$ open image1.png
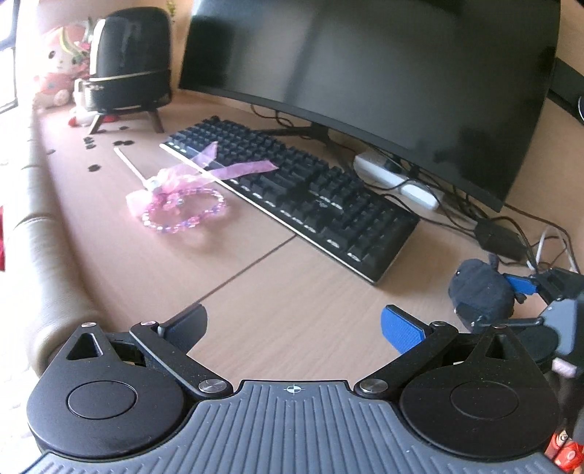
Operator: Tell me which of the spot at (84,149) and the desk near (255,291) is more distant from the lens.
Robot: the spot at (84,149)
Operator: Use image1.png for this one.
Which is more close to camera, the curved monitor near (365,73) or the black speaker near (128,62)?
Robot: the curved monitor
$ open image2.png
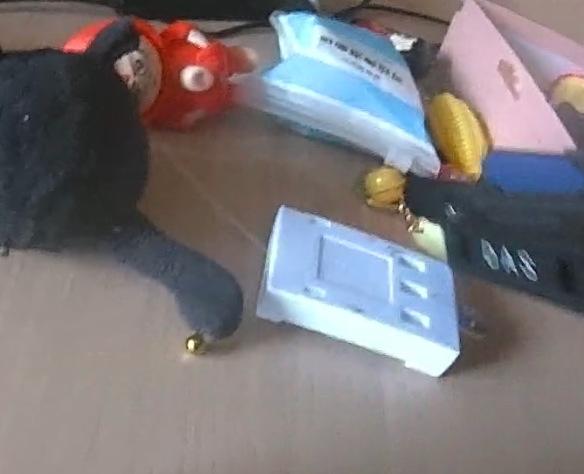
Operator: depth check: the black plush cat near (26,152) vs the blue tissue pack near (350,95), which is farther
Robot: the blue tissue pack
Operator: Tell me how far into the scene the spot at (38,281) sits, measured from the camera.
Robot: 21.3 cm
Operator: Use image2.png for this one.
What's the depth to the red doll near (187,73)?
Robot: 27.7 cm
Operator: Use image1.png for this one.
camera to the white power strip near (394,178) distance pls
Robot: 46.9 cm
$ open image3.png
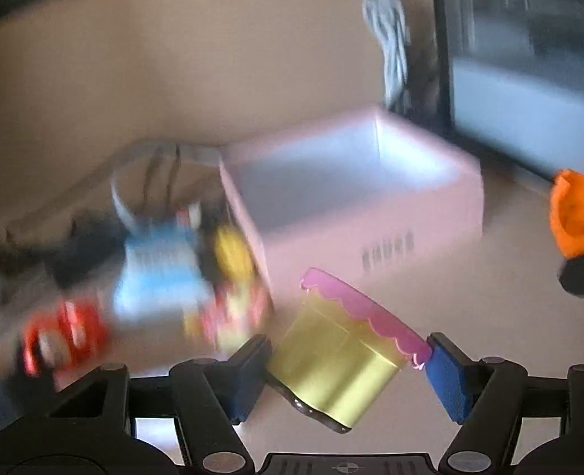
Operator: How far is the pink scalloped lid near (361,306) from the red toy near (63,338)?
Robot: 27.4 cm
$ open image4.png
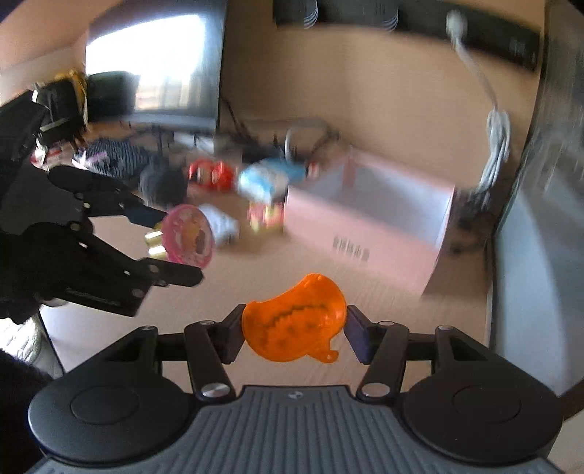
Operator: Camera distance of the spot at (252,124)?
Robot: 59.2 cm
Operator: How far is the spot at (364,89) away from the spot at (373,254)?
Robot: 31.8 cm
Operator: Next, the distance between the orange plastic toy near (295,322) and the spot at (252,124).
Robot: 58.6 cm
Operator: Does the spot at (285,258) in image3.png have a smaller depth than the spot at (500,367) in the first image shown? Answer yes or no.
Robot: no
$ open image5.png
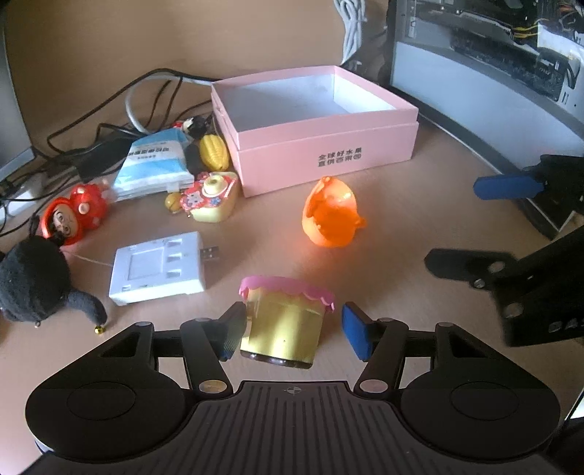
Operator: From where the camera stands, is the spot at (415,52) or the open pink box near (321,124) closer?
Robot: the open pink box near (321,124)
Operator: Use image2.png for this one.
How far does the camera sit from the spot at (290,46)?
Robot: 32.5 cm
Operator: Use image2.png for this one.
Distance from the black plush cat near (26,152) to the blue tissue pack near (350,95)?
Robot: 16.5 cm
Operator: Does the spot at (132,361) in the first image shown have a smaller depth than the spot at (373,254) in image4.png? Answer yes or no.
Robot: yes
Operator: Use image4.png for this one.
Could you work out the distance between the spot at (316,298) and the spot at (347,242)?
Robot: 20.4 cm
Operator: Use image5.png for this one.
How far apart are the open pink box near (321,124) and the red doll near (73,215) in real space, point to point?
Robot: 25.6 cm
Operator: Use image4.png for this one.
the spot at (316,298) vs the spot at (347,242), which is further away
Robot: the spot at (347,242)
